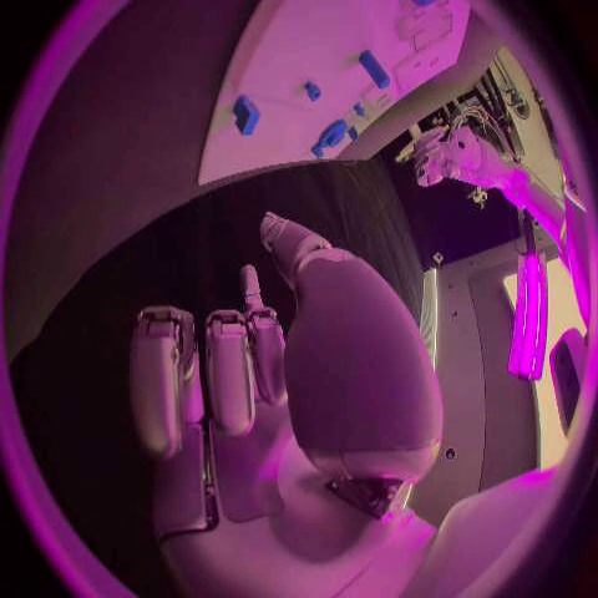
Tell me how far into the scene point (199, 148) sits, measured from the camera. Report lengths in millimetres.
Around 132 mm.

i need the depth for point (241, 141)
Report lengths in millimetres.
Around 157 mm.

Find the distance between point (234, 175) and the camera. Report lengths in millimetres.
Around 213 mm.

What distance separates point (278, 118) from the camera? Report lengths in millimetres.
Around 155 mm.

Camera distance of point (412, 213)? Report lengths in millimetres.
Around 2050 mm.

